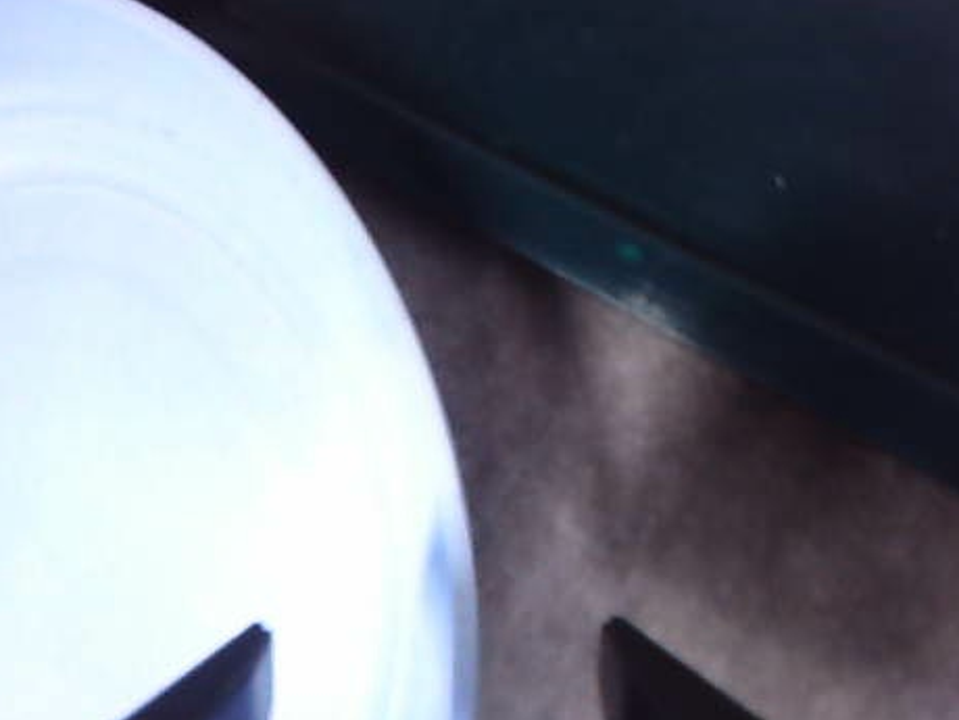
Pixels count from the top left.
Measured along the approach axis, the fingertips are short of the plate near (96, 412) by 5.7cm.
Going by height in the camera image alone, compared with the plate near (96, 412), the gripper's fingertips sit lower.
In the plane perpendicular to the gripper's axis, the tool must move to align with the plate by 6.2cm to the left and 1.2cm up.
